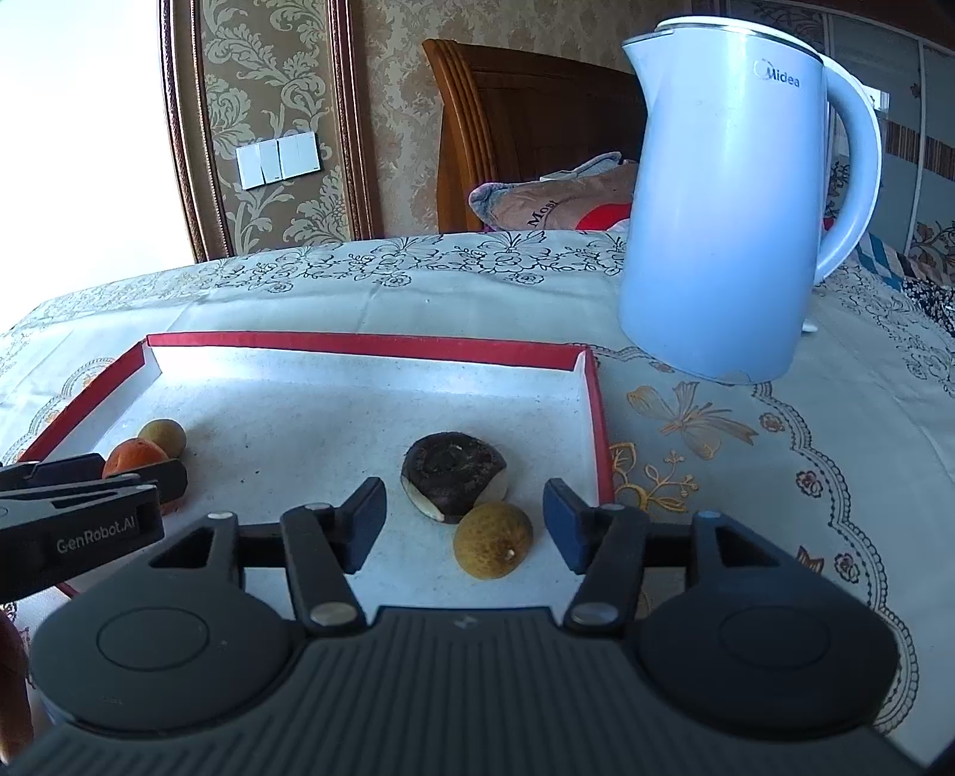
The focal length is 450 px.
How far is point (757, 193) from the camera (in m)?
0.201
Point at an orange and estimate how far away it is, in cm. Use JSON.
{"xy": [133, 454], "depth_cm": 17.2}
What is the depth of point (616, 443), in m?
0.217
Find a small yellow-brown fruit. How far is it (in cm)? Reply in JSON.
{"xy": [493, 539], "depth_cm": 14.8}
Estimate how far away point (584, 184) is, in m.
1.058
